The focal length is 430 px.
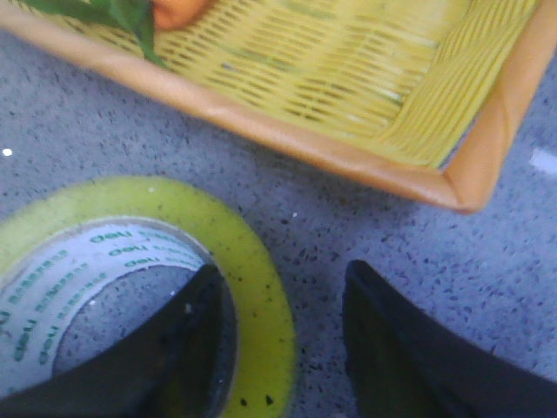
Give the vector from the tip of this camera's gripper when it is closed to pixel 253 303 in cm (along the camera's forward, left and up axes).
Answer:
(0.8, 0.7, 0.1)

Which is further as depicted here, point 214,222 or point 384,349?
point 214,222

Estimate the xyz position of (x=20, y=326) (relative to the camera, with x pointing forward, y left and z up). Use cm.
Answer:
(14.9, 8.9, -4.6)

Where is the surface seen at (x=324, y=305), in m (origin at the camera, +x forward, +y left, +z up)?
(0.171, -0.018, -0.045)

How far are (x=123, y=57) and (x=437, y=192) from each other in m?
0.109

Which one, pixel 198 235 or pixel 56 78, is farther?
pixel 56 78

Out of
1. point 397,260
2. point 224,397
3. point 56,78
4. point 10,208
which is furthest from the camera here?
point 56,78

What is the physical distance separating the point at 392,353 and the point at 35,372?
0.146 metres

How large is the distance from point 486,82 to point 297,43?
10.9 centimetres

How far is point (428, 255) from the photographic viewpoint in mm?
178

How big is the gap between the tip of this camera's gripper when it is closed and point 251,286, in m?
0.014

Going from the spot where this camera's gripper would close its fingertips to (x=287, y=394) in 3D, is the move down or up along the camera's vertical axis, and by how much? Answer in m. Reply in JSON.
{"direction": "down", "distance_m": 0.021}

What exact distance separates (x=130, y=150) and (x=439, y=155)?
144mm

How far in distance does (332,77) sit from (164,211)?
0.374ft

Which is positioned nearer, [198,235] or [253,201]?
[198,235]

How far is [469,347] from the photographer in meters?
0.072

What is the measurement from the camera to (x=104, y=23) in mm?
195

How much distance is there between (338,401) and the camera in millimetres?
155

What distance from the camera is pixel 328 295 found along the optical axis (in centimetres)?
17.2

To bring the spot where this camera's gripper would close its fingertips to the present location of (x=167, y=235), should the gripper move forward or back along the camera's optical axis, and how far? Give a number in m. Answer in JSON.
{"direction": "forward", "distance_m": 0.025}

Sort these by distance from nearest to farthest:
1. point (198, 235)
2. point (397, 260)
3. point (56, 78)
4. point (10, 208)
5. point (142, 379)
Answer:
point (142, 379), point (198, 235), point (397, 260), point (10, 208), point (56, 78)

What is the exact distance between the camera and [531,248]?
0.580 ft

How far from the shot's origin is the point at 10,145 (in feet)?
0.708

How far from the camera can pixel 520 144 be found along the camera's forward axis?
199mm

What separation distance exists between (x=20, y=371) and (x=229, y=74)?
0.153 m

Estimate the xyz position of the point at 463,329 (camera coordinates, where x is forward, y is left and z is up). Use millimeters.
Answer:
(164, -70, -52)

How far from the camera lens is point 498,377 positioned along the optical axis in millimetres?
61
